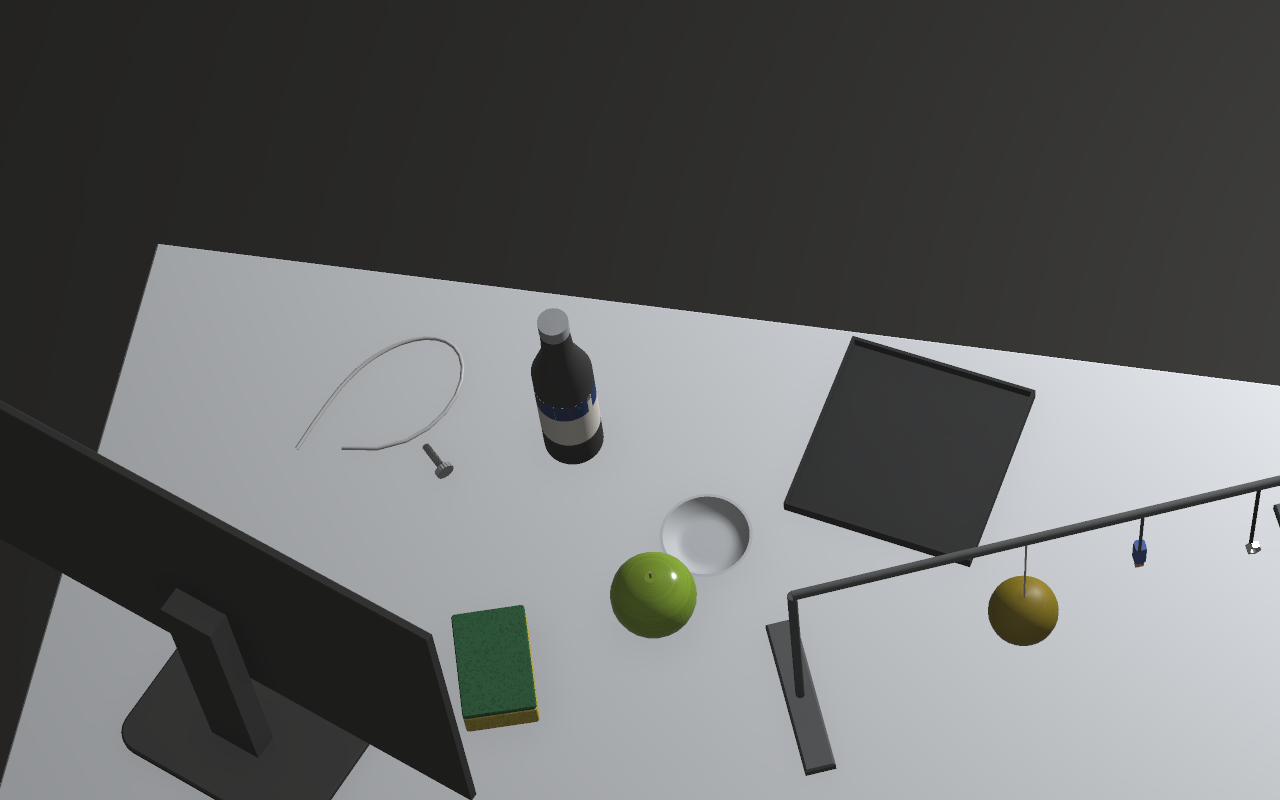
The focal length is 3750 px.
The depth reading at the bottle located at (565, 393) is 3.62m.
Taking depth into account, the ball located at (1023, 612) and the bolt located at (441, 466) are 0.61m apart.
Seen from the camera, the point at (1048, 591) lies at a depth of 3.53m.
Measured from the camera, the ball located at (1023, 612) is 3.52m away.
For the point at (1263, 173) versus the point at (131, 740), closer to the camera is the point at (131, 740).
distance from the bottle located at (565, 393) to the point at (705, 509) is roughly 0.19m
